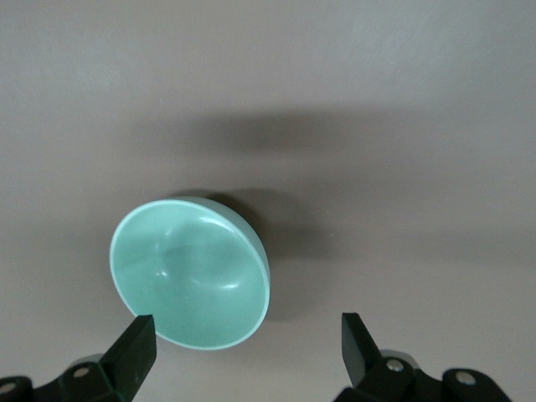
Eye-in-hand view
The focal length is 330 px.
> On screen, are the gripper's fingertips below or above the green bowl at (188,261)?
below
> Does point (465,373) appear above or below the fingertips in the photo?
below
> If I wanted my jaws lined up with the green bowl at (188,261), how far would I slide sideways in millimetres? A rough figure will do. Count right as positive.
-62
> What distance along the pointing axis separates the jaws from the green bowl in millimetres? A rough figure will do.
132
